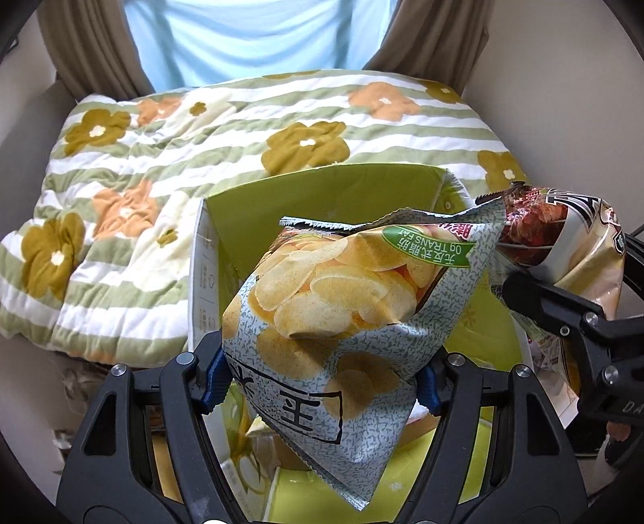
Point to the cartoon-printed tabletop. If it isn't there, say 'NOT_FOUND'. NOT_FOUND
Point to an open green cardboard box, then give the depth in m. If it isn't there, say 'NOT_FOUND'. (322, 192), 0.236 m
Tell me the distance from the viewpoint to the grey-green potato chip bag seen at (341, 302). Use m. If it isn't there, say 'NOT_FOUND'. 0.066 m
